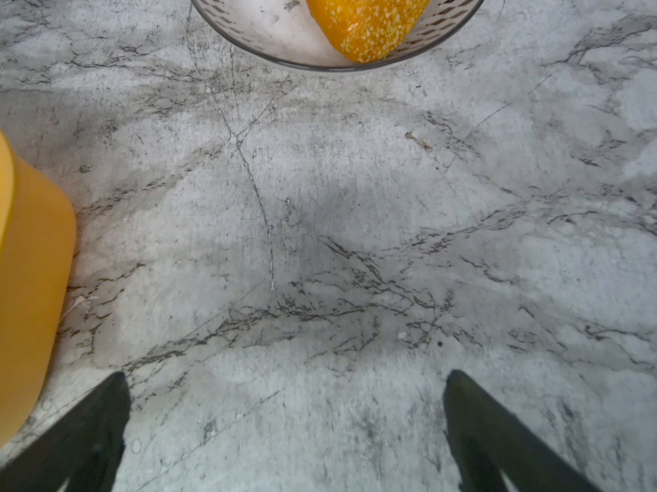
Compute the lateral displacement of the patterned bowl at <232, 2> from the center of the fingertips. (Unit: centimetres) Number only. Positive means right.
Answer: -4
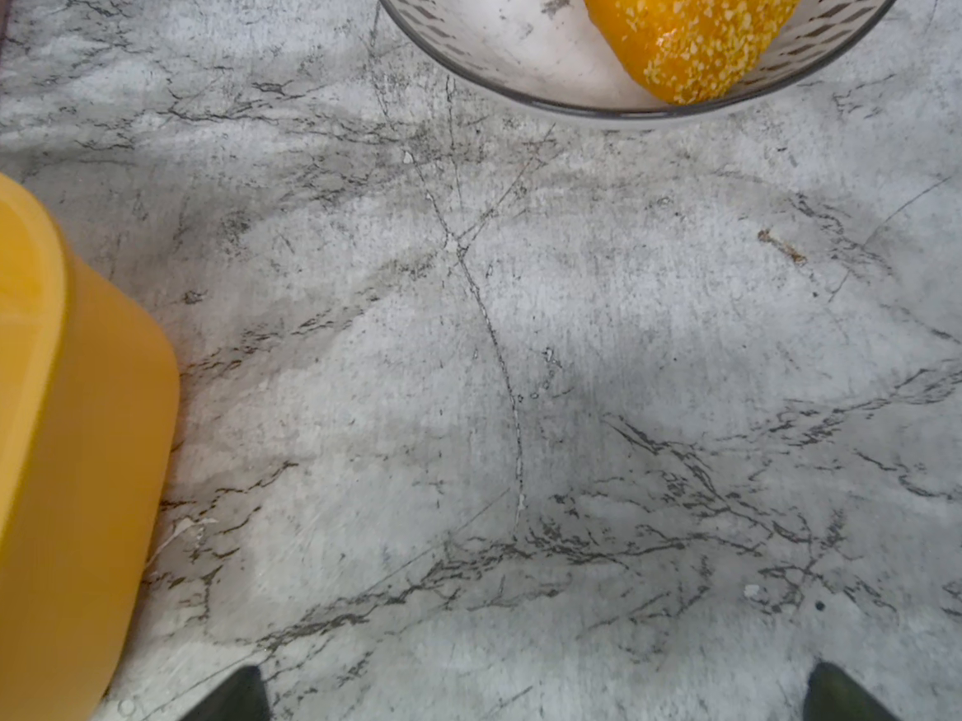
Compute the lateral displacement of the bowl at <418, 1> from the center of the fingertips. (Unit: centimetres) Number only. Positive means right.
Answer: -5
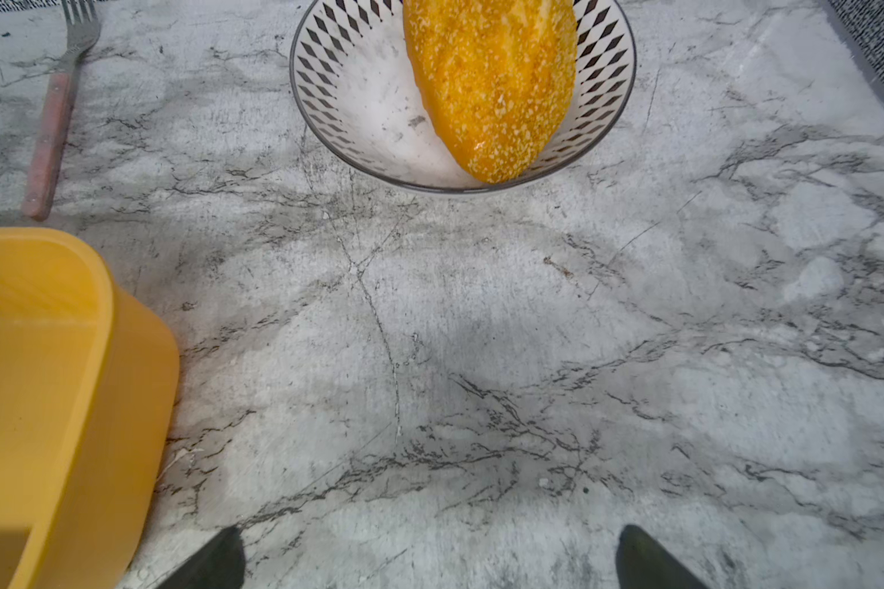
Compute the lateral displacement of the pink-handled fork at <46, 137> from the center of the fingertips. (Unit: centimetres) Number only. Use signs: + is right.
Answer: -28
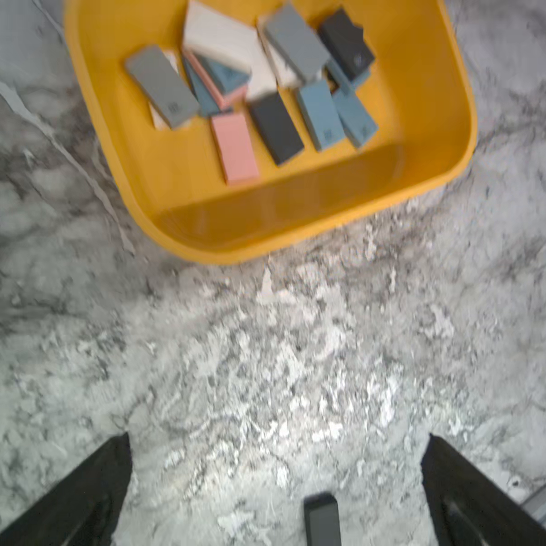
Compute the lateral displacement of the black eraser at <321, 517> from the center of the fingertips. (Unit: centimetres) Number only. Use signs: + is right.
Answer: 4
